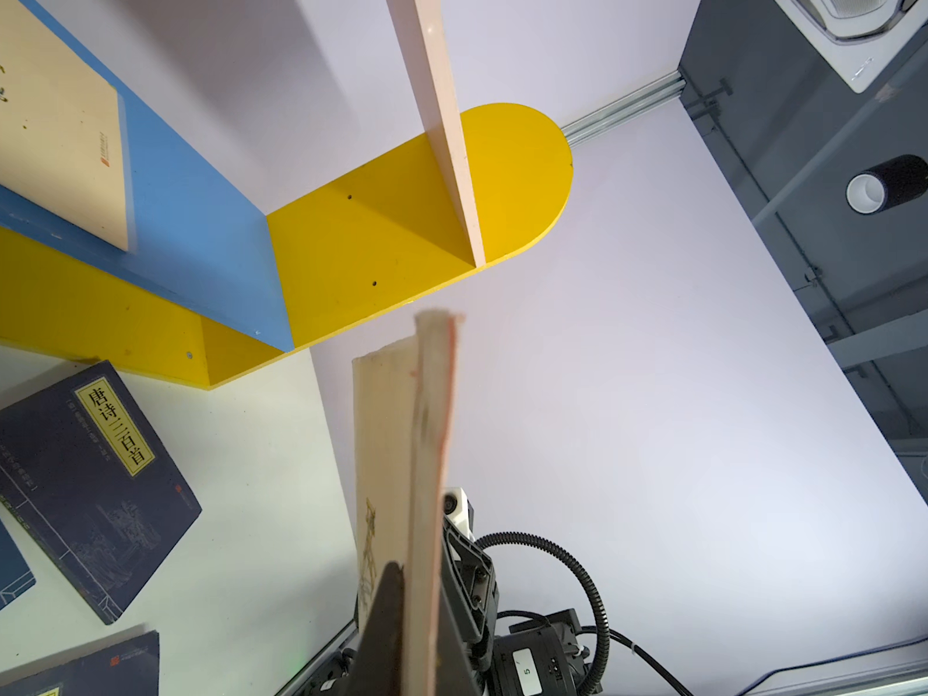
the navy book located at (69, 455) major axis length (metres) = 0.186
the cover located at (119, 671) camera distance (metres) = 0.318
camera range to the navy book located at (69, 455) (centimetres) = 34.4
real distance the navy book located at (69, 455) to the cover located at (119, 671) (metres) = 0.173
